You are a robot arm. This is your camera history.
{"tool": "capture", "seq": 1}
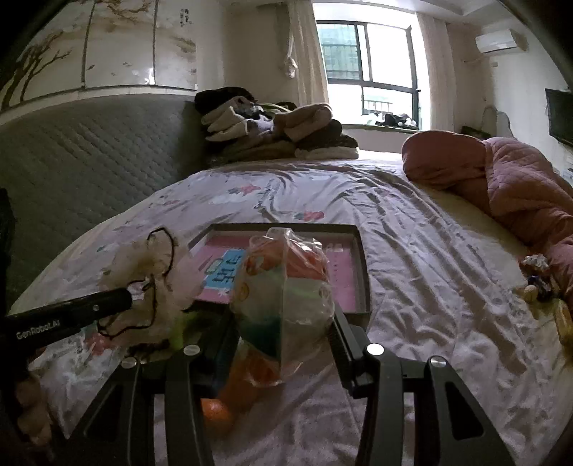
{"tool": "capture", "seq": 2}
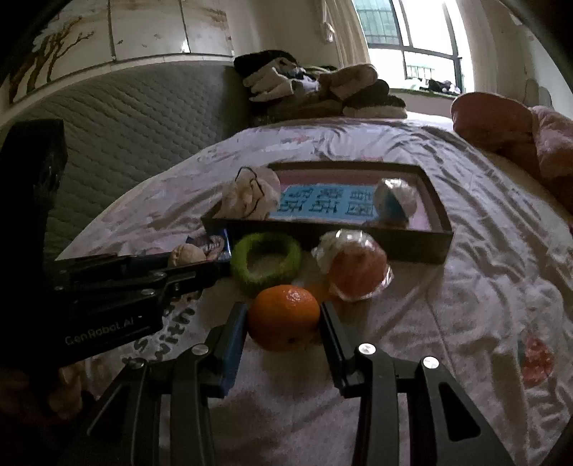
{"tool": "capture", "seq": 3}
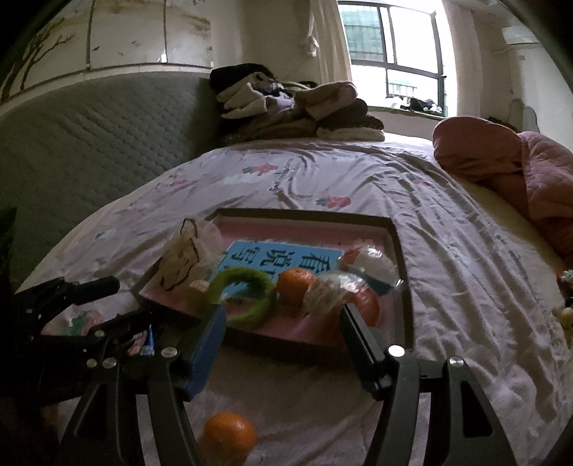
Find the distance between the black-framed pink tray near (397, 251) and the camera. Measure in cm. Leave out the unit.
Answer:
25.1
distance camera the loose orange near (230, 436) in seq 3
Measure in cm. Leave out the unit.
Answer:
10.1
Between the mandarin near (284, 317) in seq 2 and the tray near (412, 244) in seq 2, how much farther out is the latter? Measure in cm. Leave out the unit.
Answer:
8.5
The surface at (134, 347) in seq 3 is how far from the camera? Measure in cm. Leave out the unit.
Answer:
16.1
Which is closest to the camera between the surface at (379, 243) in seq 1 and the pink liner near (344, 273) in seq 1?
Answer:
pink liner near (344, 273) in seq 1
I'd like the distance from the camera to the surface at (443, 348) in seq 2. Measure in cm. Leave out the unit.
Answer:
11.7
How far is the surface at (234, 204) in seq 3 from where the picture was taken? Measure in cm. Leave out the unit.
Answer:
44.3
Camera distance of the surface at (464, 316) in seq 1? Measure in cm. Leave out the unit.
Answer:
20.6
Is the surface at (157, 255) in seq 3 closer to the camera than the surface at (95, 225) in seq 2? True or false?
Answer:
True
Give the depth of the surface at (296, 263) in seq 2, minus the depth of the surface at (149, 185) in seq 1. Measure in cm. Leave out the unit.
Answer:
-69.6
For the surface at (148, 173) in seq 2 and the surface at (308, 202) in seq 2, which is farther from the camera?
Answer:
surface at (148, 173) in seq 2
